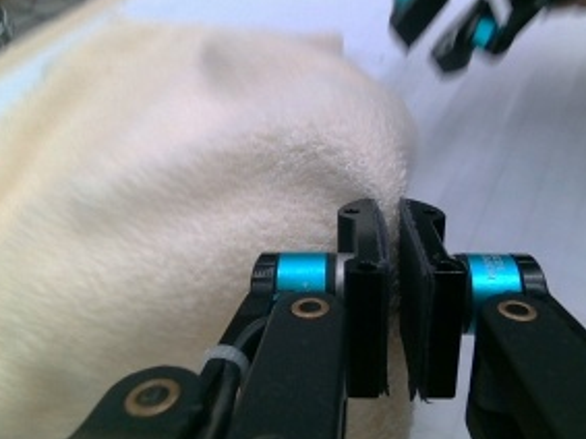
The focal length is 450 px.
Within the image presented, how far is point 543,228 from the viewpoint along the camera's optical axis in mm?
233

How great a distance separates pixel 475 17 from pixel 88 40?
1.159ft

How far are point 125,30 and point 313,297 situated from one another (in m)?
0.434

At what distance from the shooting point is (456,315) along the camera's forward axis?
77 millimetres

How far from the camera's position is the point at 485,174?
0.861 ft

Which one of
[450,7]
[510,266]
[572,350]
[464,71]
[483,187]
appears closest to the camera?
[572,350]

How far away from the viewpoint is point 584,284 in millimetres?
210

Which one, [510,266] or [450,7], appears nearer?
[510,266]

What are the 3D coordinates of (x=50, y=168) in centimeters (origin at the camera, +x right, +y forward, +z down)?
(-16.1, 32.1, -3.4)

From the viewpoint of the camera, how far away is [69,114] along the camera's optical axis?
14.18 inches

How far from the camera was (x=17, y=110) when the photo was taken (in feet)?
1.221

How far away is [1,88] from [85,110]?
0.306 ft

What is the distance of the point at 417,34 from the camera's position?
25.3 cm

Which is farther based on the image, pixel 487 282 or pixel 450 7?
pixel 450 7

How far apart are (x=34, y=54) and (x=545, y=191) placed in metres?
0.435

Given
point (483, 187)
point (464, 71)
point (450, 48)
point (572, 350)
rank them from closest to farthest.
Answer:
point (572, 350) → point (450, 48) → point (483, 187) → point (464, 71)

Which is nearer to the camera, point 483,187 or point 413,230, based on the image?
point 413,230

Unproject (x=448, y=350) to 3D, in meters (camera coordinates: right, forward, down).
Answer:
(0.028, 0.079, 0.024)

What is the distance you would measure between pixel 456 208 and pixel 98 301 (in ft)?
0.619

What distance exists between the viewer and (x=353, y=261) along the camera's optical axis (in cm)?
8.2

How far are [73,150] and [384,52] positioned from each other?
24.3 centimetres

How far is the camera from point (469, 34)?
0.724ft

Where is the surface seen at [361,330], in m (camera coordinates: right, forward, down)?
(0.013, 0.081, 0.020)
